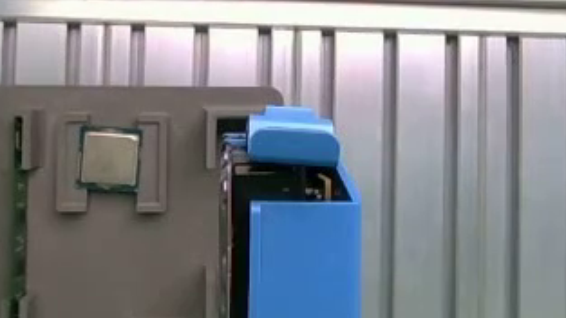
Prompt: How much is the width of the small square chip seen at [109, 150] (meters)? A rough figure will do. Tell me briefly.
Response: The real width of the small square chip seen at [109, 150] is roughly 0.03 m.

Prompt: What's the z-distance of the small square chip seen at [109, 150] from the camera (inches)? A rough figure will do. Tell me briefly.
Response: The distance from the camera to the small square chip seen at [109, 150] is 17 in.

